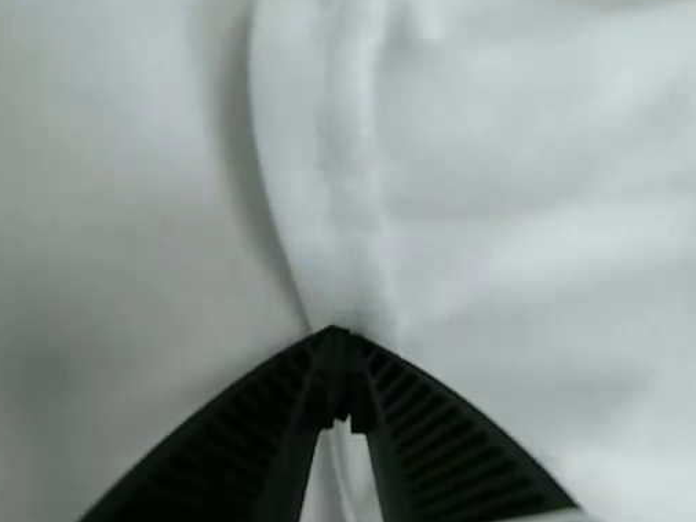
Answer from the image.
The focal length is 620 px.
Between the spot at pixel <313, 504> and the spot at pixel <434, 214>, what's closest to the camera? Should be the spot at pixel <434, 214>.
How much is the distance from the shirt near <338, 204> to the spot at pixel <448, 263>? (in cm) About 2.6cm, straight-line.
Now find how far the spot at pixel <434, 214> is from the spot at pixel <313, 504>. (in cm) I'd say 7.3cm.
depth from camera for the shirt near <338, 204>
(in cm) The camera is 12.1cm from the shirt near <338, 204>.
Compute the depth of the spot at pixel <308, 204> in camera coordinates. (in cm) Around 12.1cm.
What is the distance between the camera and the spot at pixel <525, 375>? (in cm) 13.7cm, roughly.
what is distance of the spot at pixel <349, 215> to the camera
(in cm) It's about 12.1cm away.
